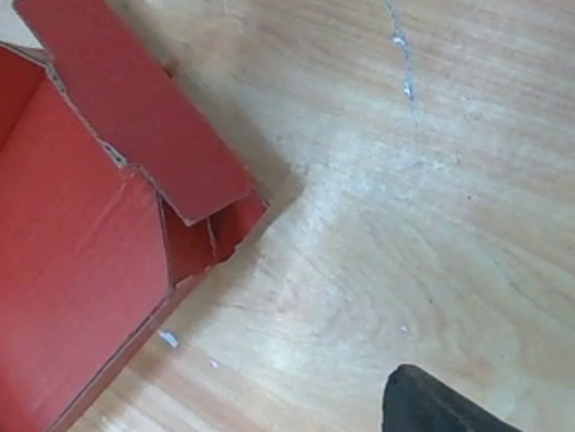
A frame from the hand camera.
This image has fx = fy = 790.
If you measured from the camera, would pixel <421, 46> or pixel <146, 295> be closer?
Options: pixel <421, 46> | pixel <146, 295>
pixel <421, 46>
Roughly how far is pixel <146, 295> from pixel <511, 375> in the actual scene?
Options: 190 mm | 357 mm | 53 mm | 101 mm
101 mm
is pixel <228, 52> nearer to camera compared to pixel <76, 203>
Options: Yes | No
Yes
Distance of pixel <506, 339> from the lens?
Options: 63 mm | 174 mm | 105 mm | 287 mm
174 mm
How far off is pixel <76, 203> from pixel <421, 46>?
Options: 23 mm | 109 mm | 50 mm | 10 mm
109 mm
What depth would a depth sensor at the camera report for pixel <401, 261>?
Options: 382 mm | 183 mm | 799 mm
183 mm
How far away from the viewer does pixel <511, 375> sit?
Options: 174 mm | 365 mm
174 mm
